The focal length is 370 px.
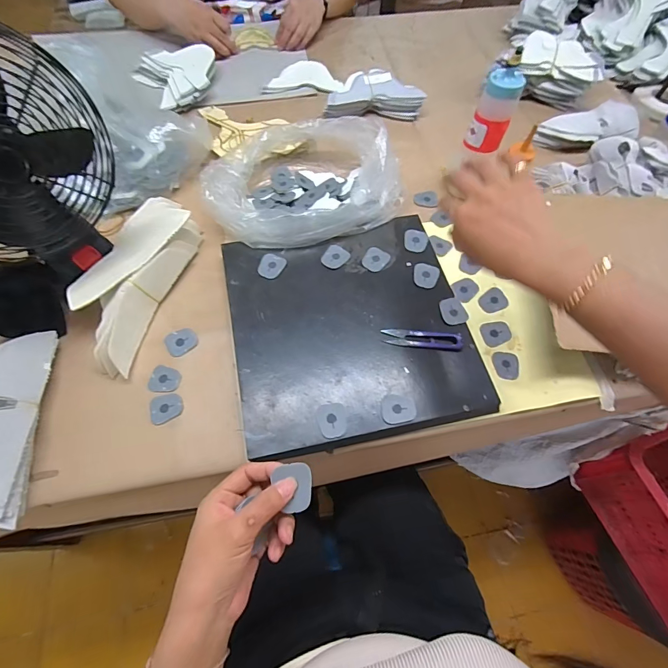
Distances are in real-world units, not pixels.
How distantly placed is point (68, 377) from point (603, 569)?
109.1 centimetres

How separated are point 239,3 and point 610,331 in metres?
1.004

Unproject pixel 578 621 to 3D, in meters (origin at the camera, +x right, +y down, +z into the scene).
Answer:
(0.617, 0.726, 0.939)

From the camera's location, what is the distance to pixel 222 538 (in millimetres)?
275

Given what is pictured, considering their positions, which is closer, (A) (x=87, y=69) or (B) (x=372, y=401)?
(B) (x=372, y=401)

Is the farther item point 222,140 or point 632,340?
point 222,140

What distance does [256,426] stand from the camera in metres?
0.421

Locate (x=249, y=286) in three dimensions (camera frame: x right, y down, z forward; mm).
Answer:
(-114, -64, 504)

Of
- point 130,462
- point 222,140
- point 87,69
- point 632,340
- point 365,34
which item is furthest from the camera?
point 365,34

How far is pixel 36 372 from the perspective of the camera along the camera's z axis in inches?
17.11

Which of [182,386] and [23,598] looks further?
[23,598]

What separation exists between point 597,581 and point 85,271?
1.199m

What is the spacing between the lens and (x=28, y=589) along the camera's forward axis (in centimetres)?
98.2

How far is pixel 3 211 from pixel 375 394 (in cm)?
42.5

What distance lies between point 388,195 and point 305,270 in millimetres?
166

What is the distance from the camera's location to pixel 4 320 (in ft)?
1.532

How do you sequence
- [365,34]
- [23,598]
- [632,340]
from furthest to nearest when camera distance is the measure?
[23,598] → [365,34] → [632,340]

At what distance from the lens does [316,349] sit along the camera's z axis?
1.527 feet

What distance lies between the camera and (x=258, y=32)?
83.1cm

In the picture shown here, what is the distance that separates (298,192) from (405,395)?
1.206 ft

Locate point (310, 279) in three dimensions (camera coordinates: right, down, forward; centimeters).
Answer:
(-3.3, -7.5, 50.8)

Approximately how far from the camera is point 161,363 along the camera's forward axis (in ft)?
1.549

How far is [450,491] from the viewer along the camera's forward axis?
111.7cm
